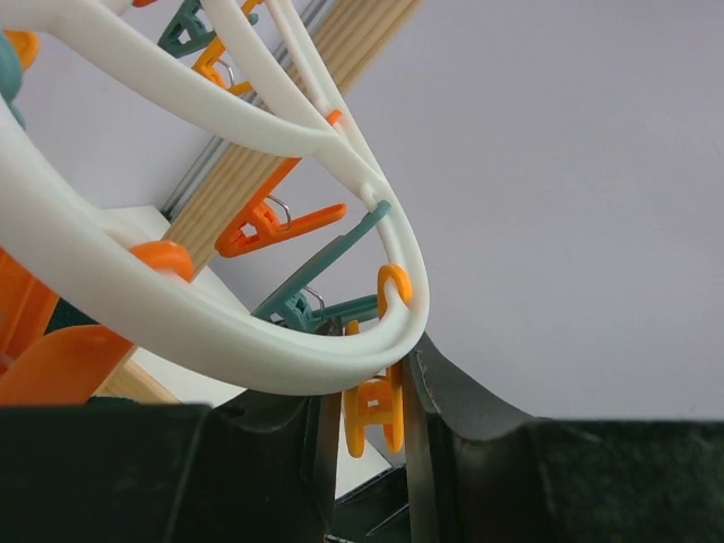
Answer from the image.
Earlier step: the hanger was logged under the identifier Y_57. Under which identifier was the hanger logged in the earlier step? The hanger was logged under the identifier Y_57.
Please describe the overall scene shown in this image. A white curved hanger frame holding several colorful clothespins extends across the left side of the view. Dark gripper fingers at the bottom are positioned around one of the clips. A plain pale surface and a ribbed, wood-toned strip are visible in the background.
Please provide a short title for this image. Gripper at a Clip-Lined White Hanger
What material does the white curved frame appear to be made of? Smooth white plastic
